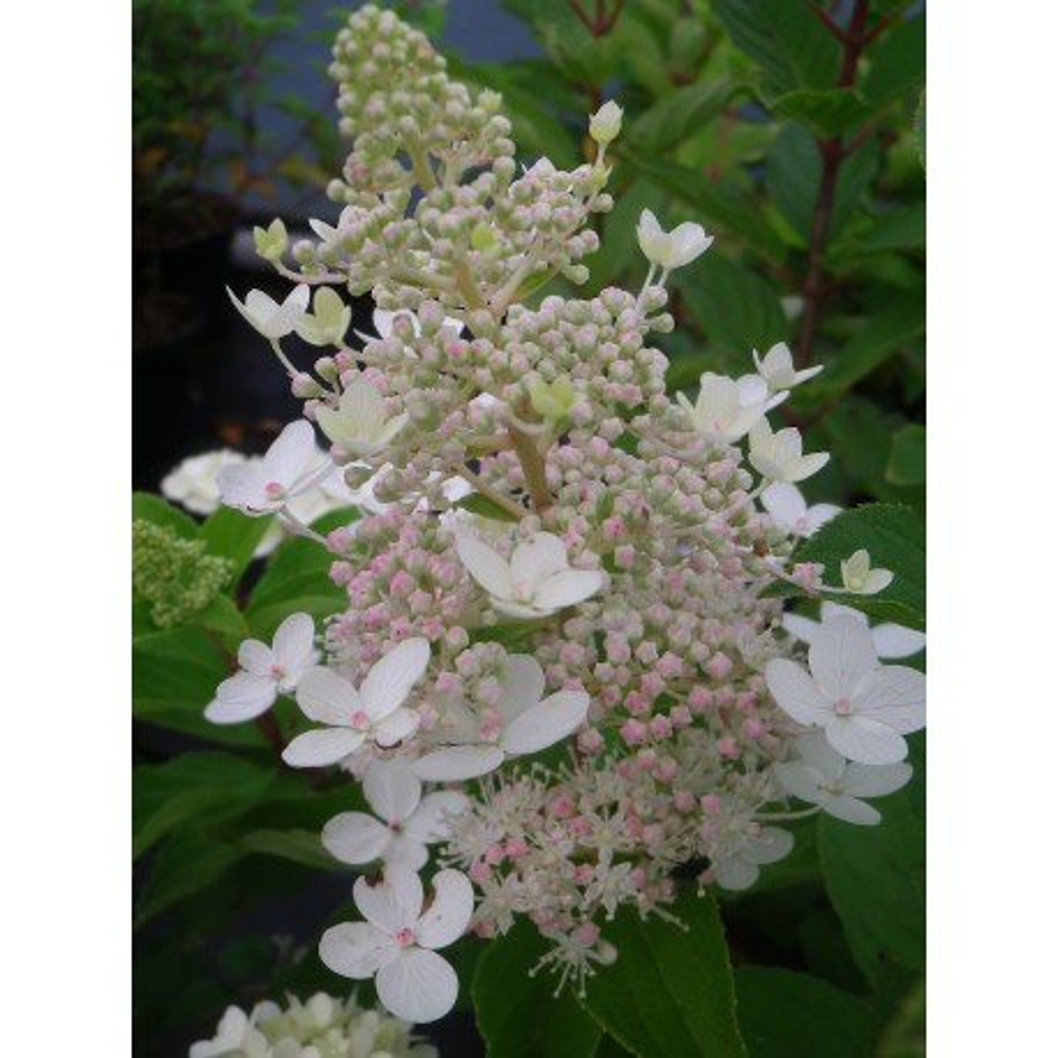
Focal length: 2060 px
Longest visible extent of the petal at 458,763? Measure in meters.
0.015 m.

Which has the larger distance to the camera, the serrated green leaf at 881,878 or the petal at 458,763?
The serrated green leaf.

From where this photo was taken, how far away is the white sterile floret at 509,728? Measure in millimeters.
345 mm.

